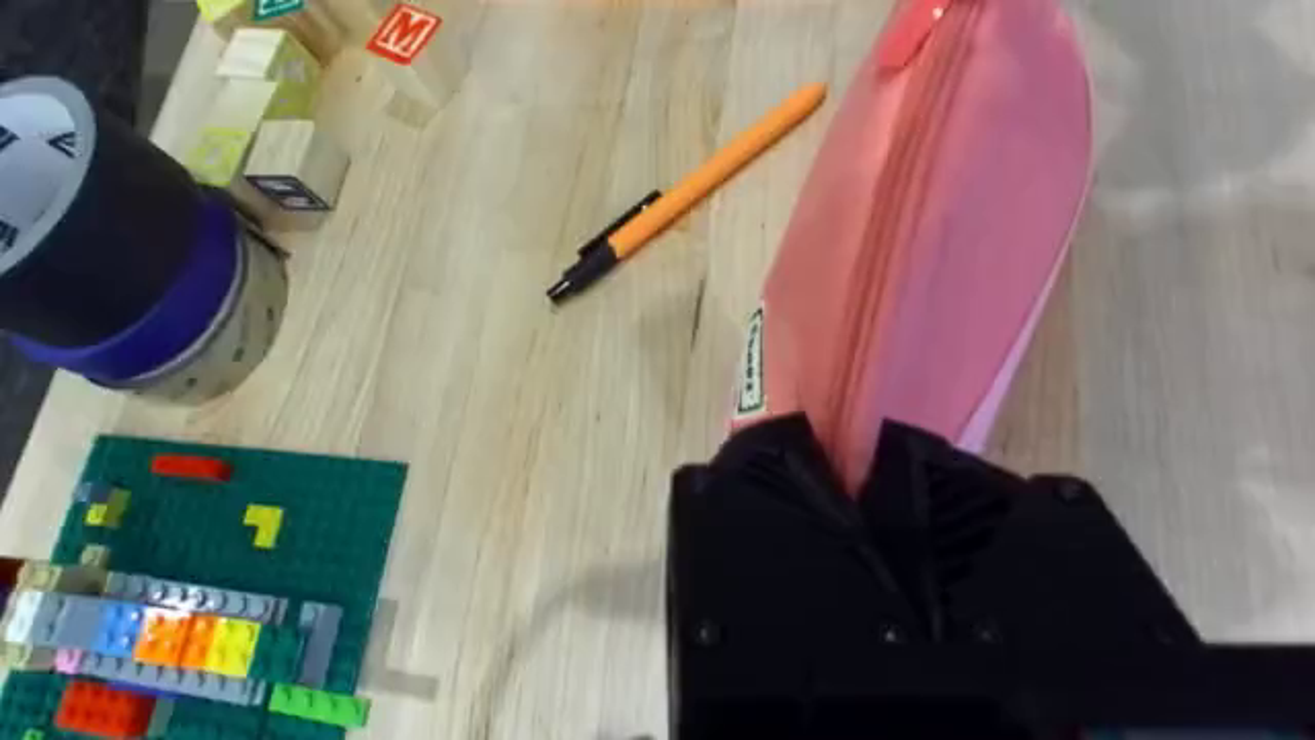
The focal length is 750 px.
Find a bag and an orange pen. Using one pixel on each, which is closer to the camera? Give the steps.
Bag: pixel (919, 257), depth ~ 18.4 cm
Orange pen: pixel (660, 208), depth ~ 30.6 cm
Depths: 18.4 < 30.6
Answer: bag
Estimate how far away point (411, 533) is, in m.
0.29
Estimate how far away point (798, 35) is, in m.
0.33
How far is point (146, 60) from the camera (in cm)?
159.6
